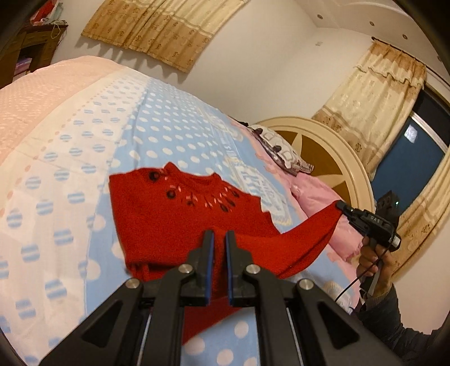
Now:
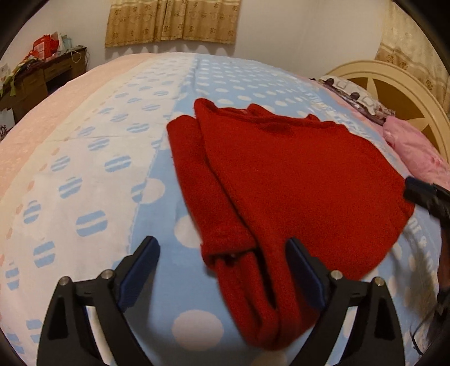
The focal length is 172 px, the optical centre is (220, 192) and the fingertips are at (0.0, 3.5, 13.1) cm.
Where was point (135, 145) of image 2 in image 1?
[86, 185]
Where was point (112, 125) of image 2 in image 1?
[70, 158]
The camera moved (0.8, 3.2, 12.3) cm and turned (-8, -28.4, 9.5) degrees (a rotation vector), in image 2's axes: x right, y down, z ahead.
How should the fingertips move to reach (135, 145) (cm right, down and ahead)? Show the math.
Match in image 1: (86, 185)
Lens distortion: too large to triangulate
Depth by eye ≈ 18.0 cm
Right of the camera ≈ -10.0 cm
Down from the camera ≈ -5.6 cm
Offset = (right, down, depth) − fingertips = (-10.0, -5.6, 18.0) − (0.0, 3.5, 13.1) = (-10.0, -9.1, 4.9) cm
If I closed now, would that point be between the fingertips? no
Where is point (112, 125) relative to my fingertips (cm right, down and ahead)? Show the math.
Match in image 1: (70, 158)
Lens distortion: too large to triangulate
Depth by eye ≈ 20.2 cm
Right of the camera ≈ -15.9 cm
Down from the camera ≈ -9.8 cm
Offset = (right, down, depth) − fingertips = (-15.9, -9.8, 20.2) − (0.0, 3.5, 13.1) = (-15.9, -13.3, 7.1) cm
If I closed now, would that point be between the fingertips? no
